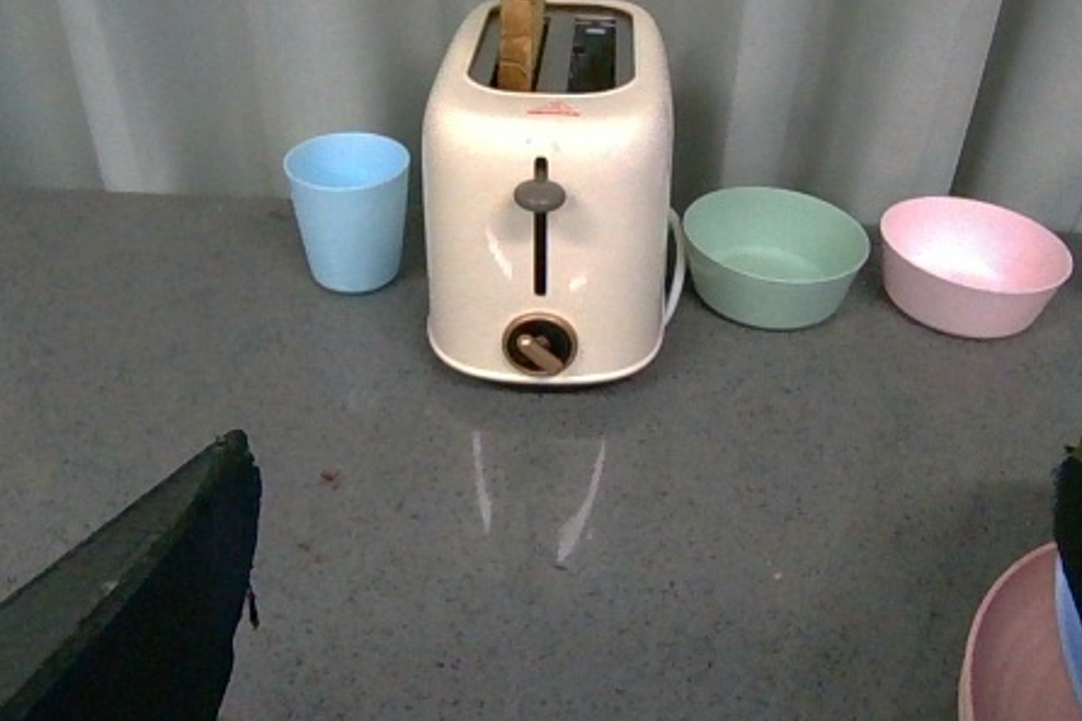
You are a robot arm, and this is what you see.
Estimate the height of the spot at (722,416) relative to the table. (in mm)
0

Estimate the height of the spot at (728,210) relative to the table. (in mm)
35

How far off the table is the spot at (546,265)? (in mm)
97

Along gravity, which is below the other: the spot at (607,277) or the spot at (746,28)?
spot at (607,277)

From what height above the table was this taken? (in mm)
345

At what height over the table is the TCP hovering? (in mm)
275

